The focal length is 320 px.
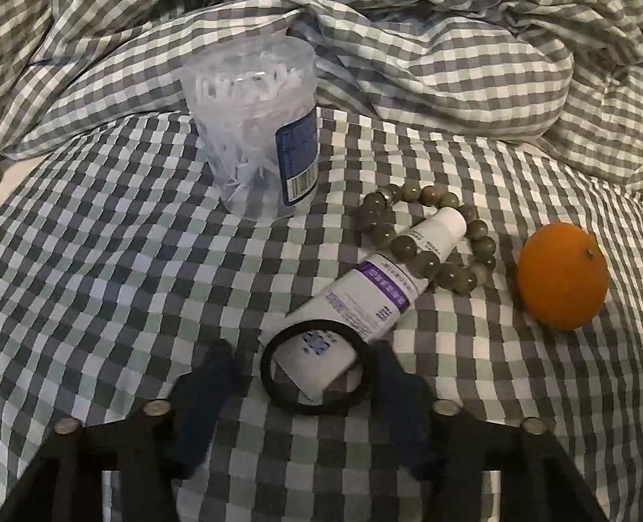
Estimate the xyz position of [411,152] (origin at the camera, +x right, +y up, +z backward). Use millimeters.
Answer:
(62, 74, -204)

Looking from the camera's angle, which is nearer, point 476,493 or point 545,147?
point 476,493

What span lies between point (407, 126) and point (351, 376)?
0.618 feet

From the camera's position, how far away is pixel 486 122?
20.7 centimetres

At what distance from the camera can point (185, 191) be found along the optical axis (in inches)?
7.03

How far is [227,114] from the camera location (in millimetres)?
122

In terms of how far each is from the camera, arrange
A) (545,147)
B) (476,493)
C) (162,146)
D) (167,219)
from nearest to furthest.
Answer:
(476,493) < (167,219) < (162,146) < (545,147)

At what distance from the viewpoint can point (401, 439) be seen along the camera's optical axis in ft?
0.238

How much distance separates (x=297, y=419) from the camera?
0.103 metres

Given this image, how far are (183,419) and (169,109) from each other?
0.736 feet

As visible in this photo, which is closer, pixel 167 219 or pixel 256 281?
pixel 256 281

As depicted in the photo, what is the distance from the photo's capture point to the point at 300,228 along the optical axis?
0.534 ft

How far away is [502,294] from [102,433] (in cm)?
17.3

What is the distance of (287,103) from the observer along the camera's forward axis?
0.128 m

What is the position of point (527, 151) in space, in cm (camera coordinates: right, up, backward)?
(18.5, 9.7, -23.0)

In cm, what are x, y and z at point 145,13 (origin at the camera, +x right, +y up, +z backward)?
(-14.6, 21.7, -18.2)

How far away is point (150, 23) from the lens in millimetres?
194

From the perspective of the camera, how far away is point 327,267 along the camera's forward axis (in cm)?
14.6

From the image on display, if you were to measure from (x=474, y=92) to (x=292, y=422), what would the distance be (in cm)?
24.5

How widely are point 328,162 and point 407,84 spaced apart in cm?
8.7

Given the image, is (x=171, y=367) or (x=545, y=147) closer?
(x=171, y=367)

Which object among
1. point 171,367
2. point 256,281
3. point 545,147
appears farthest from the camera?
point 545,147

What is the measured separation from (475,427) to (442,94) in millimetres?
217
